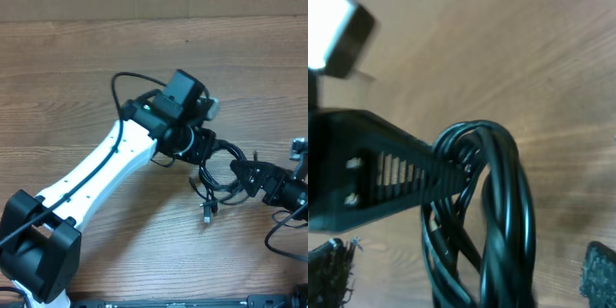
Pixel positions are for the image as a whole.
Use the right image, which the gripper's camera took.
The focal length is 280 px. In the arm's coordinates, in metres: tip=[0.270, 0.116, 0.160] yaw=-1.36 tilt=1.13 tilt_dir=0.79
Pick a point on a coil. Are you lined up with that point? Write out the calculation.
Coil: at (500, 205)
Going straight down, the gripper lands at: (482, 255)
Error right in the image ≈ 0.008 m
Error up in the image ≈ 0.017 m
Image right, in the arm's axes = (cos(yaw), sin(yaw)) = (cos(-1.36), sin(-1.36)) = (0.209, -0.978)
Image up, in the arm's axes = (-sin(yaw), cos(yaw)) = (0.978, 0.209)
Move = error right × image right + error up × image up = 0.008 × (0.209, -0.978) + 0.017 × (0.978, 0.209) = (0.018, -0.004) m
Target = tip + move = (0.270, 0.116) + (0.018, -0.004) = (0.288, 0.112) m
Distance to move = √(0.018² + (-0.004)²) = 0.018 m
Lined up (within 0.02 m)? 0.018 < 0.02, so yes
